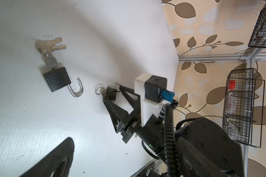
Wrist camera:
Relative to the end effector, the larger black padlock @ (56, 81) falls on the left.
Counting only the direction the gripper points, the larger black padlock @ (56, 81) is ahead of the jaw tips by 8.6 centimetres.
